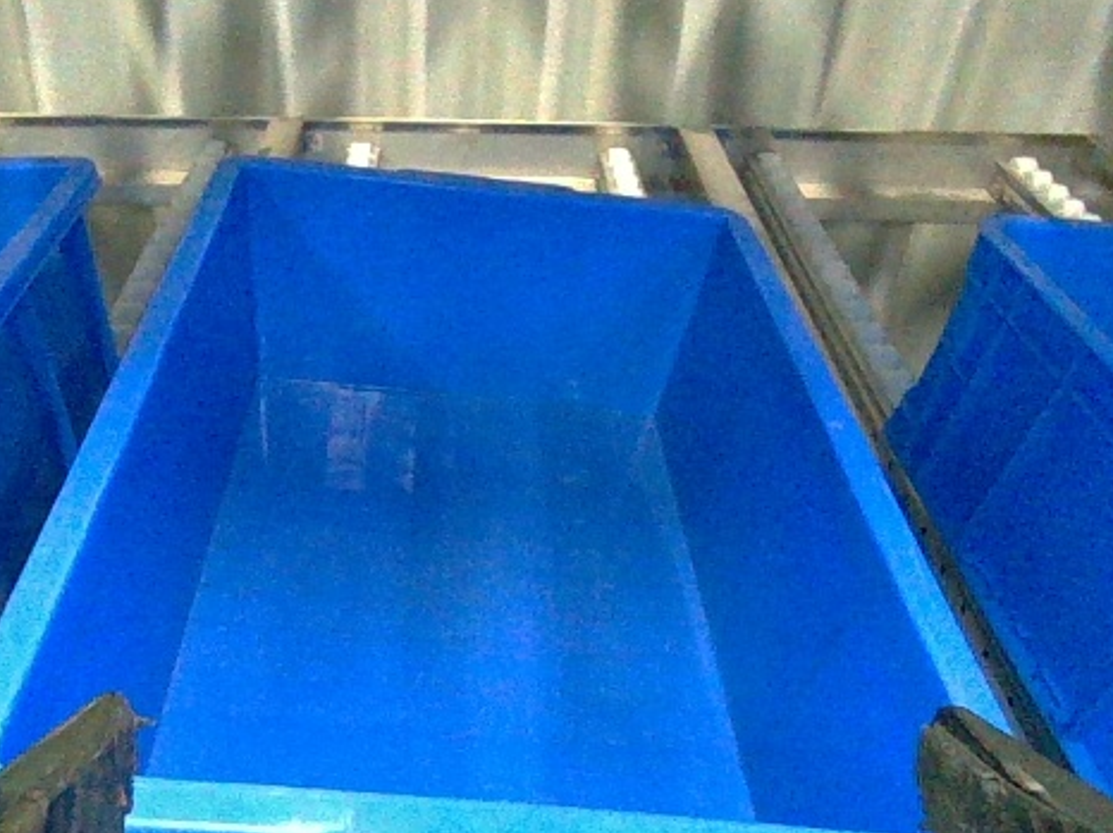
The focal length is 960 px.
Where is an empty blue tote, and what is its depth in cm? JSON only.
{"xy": [454, 829], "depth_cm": 27.7}
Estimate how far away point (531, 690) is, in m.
0.53
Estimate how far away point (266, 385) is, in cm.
72.9
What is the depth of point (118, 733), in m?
0.10
